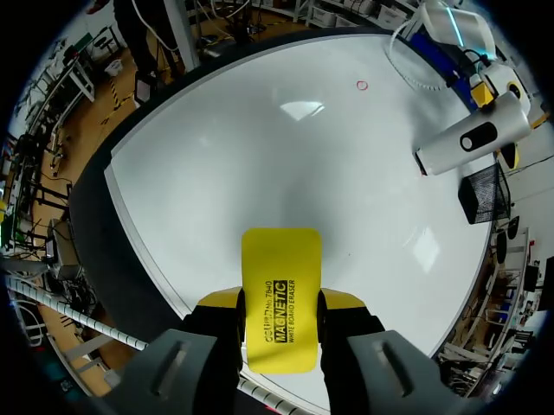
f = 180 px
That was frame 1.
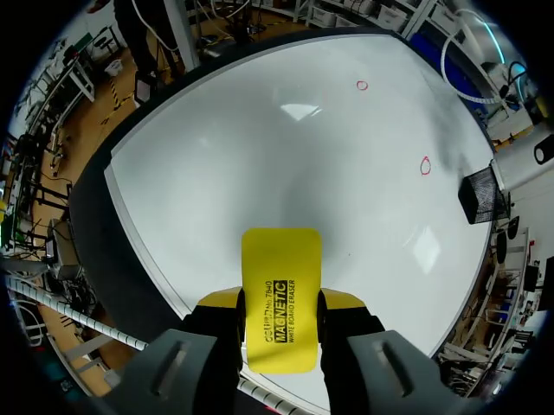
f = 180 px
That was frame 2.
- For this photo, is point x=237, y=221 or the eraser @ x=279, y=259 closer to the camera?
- The eraser @ x=279, y=259.
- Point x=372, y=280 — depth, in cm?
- About 17.0 cm.
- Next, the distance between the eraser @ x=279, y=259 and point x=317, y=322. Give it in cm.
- About 4.4 cm.
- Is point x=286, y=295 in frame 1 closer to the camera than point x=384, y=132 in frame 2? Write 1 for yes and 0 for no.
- 1
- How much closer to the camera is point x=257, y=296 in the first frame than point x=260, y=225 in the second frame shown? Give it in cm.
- 7.7 cm.
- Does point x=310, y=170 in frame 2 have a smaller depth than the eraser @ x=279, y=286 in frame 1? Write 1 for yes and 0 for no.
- 0
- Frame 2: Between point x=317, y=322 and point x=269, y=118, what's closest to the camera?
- Point x=317, y=322.
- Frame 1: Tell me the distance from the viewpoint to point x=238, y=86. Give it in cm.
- About 20.0 cm.
